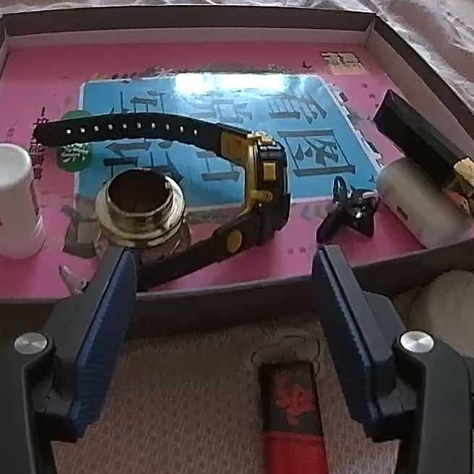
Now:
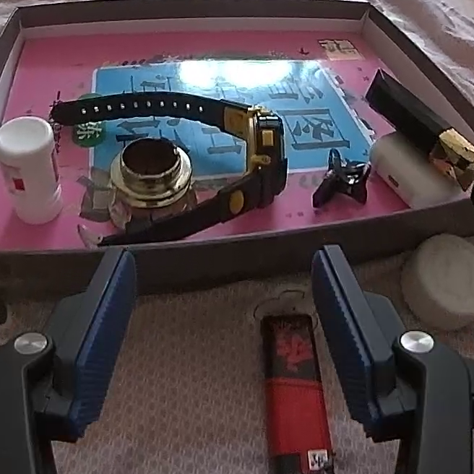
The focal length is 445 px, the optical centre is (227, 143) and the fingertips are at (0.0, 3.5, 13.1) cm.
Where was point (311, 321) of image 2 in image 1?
[312, 366]
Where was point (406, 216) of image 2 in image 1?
[416, 256]
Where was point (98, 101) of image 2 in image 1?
[85, 121]
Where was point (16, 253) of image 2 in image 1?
out of view
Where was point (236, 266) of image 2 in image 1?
[232, 308]
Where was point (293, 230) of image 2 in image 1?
[295, 277]
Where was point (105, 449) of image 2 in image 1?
out of view
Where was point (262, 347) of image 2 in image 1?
[260, 396]
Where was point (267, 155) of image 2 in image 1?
[269, 191]
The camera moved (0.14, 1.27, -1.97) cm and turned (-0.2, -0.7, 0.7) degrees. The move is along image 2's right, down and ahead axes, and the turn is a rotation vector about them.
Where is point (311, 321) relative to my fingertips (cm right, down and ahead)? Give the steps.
Match in image 1: (312, 366)
Lens distortion: too large to triangulate
Depth ≈ 18.4 cm
Right of the camera ≈ 3.7 cm
Down from the camera ≈ 7.9 cm
From the fingertips = (right, down, depth) - fingertips = (3.7, 7.9, 18.4) - (0.0, 3.5, 13.1) = (3.7, 4.4, 5.3) cm
Between the fingers? no
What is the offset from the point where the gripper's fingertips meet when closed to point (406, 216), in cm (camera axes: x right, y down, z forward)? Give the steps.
Match in image 1: (416, 256)
Lens distortion: too large to triangulate
Depth ≈ 18.8 cm
Right of the camera ≈ 8.1 cm
Down from the camera ≈ 3.3 cm
From the fingertips = (right, down, depth) - fingertips = (8.1, 3.3, 18.8) - (0.0, 3.5, 13.1) = (8.1, -0.2, 5.7) cm
Between the fingers? no
